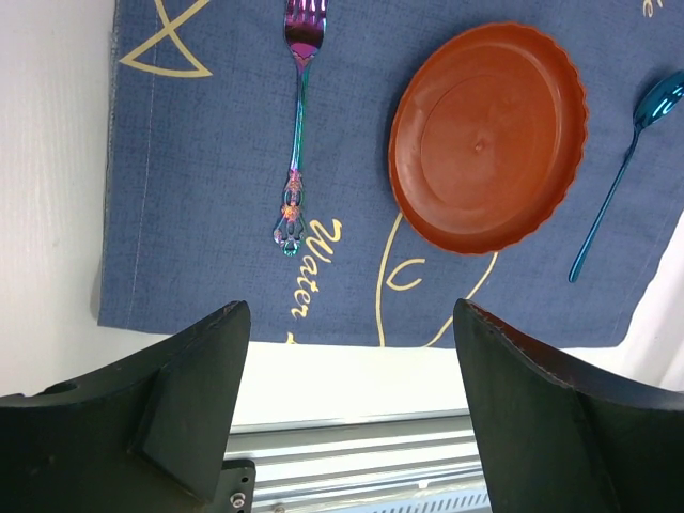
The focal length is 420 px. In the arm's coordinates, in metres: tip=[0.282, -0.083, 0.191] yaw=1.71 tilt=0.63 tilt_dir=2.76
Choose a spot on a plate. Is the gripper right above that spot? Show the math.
Plate: pixel (487, 138)
Spot straight below the gripper: (272, 210)
Offset right in the picture ≈ 0.175 m
Offset up in the picture ≈ 0.046 m
Picture right, in the arm's axes = (cos(yaw), sin(yaw)) = (cos(1.71), sin(1.71)) = (-0.139, 0.990)
Picture up, in the arm's axes = (-sin(yaw), cos(yaw)) = (-0.990, -0.139)
Move = offset right · picture right + offset up · picture up = 0.175 · (-0.139, 0.990) + 0.046 · (-0.990, -0.139) = (-0.070, 0.167) m
Goal = tip + move = (0.282, -0.083) + (-0.070, 0.167) = (0.212, 0.084) m
Length of the move = √((-0.070)² + 0.167²) = 0.181 m
Lined up (within 0.02 m)? 0.181 ≥ 0.02, so no
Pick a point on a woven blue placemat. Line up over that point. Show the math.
Woven blue placemat: pixel (203, 80)
Spot straight below the gripper: (272, 210)
Offset right in the picture ≈ -0.037 m
Offset up in the picture ≈ 0.086 m
Picture right, in the arm's axes = (cos(yaw), sin(yaw)) = (cos(1.71), sin(1.71)) = (-0.139, 0.990)
Picture up, in the arm's axes = (-sin(yaw), cos(yaw)) = (-0.990, -0.139)
Move = offset right · picture right + offset up · picture up = -0.037 · (-0.139, 0.990) + 0.086 · (-0.990, -0.139) = (-0.080, -0.049) m
Goal = tip + move = (0.282, -0.083) + (-0.080, -0.049) = (0.202, -0.132) m
Length of the move = √((-0.080)² + (-0.049)²) = 0.094 m
Lined up to begin with (within 0.02 m)? 0.094 ≥ 0.02, so no
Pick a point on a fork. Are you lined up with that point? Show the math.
Fork: pixel (305, 15)
Spot straight below the gripper: (272, 210)
Offset right in the picture ≈ 0.028 m
Offset up in the picture ≈ 0.125 m
Picture right, in the arm's axes = (cos(yaw), sin(yaw)) = (cos(1.71), sin(1.71)) = (-0.139, 0.990)
Picture up, in the arm's axes = (-sin(yaw), cos(yaw)) = (-0.990, -0.139)
Move = offset right · picture right + offset up · picture up = 0.028 · (-0.139, 0.990) + 0.125 · (-0.990, -0.139) = (-0.128, 0.010) m
Goal = tip + move = (0.282, -0.083) + (-0.128, 0.010) = (0.154, -0.073) m
Length of the move = √((-0.128)² + 0.010²) = 0.128 m
Lined up (within 0.02 m)? 0.128 ≥ 0.02, so no
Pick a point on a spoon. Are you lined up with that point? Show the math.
Spoon: pixel (666, 93)
Spot straight below the gripper: (272, 210)
Offset right in the picture ≈ 0.343 m
Offset up in the picture ≈ 0.080 m
Picture right, in the arm's axes = (cos(yaw), sin(yaw)) = (cos(1.71), sin(1.71)) = (-0.139, 0.990)
Picture up, in the arm's axes = (-sin(yaw), cos(yaw)) = (-0.990, -0.139)
Move = offset right · picture right + offset up · picture up = 0.343 · (-0.139, 0.990) + 0.080 · (-0.990, -0.139) = (-0.127, 0.328) m
Goal = tip + move = (0.282, -0.083) + (-0.127, 0.328) = (0.155, 0.245) m
Length of the move = √((-0.127)² + 0.328²) = 0.352 m
Lined up (within 0.02 m)? 0.352 ≥ 0.02, so no
